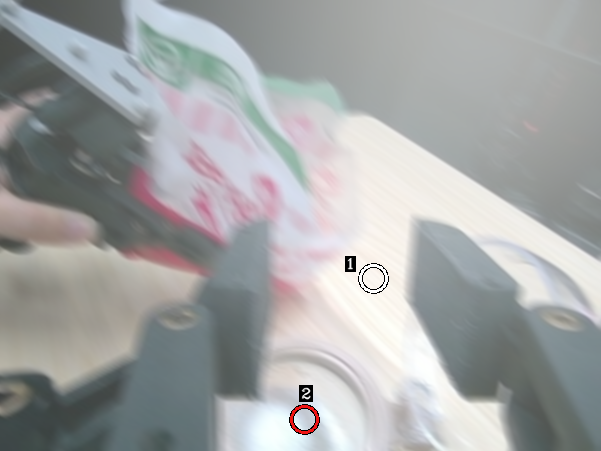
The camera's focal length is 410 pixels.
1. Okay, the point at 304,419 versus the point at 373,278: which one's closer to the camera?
The nearer to the camera, of the point at 304,419 and the point at 373,278, is the point at 304,419.
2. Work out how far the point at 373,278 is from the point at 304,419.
The distance from the point at 373,278 to the point at 304,419 is 21.0 cm.
